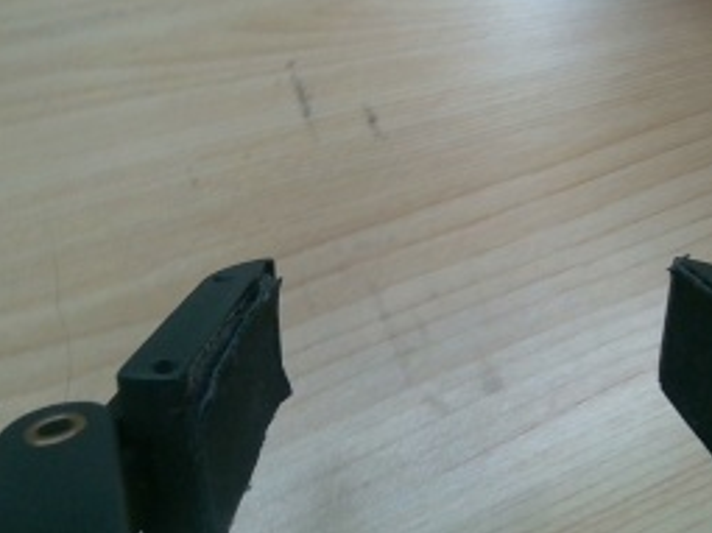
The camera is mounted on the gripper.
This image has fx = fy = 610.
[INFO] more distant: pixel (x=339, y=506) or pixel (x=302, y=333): Pixel (x=302, y=333)
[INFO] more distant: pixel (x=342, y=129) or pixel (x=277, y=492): Pixel (x=342, y=129)
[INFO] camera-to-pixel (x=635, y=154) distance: 20.0 cm
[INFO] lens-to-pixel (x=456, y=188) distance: 19.7 cm
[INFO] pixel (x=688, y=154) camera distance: 19.9 cm
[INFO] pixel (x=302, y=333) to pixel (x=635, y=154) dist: 12.7 cm
